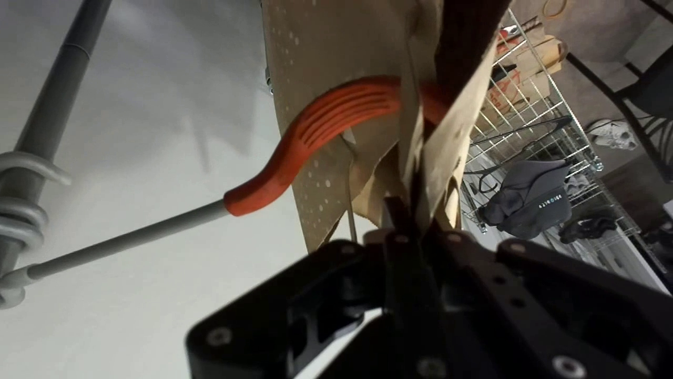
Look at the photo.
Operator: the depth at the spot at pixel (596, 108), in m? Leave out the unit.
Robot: 2.484
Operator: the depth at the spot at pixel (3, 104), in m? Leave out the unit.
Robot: 0.493
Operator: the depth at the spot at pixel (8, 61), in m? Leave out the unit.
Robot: 0.533
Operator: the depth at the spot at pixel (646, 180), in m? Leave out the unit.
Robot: 3.458
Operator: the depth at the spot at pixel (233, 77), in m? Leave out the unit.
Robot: 0.928
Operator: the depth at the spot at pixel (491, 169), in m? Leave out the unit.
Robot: 1.066
